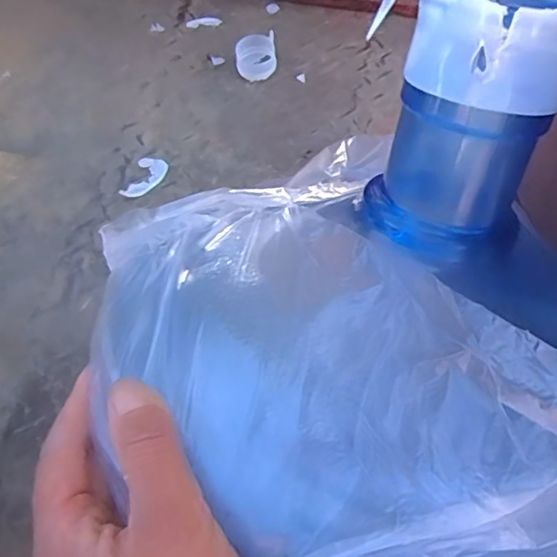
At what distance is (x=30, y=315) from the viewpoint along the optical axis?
0.656m

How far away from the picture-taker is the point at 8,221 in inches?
28.29

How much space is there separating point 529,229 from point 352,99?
1.945 feet

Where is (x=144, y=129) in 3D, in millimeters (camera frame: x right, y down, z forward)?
(-181, -202, 777)

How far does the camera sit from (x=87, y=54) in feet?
2.760

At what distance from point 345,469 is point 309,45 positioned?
2.602ft

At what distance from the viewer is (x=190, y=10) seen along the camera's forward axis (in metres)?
0.883

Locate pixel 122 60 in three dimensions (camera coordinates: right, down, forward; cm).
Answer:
(-22.9, -31.9, 83.8)

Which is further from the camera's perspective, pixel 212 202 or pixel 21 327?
pixel 21 327

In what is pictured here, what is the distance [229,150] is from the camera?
0.767 m

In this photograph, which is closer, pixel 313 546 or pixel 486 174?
pixel 313 546

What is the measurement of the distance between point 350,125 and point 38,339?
0.482 metres

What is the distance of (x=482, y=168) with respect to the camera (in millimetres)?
206

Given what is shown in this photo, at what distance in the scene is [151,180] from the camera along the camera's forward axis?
73.9cm

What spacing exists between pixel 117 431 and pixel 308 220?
0.112m

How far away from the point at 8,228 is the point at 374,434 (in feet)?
2.199

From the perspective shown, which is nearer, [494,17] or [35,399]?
[494,17]

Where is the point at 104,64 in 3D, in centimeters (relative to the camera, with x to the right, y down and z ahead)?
(-25.3, -31.1, 83.5)

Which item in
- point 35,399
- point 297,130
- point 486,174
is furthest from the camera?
point 297,130

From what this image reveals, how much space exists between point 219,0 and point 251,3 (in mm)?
49

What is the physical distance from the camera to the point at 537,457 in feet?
0.458

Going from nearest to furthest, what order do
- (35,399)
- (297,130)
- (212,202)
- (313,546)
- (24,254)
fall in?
(313,546)
(212,202)
(35,399)
(24,254)
(297,130)

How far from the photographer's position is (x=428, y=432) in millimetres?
154
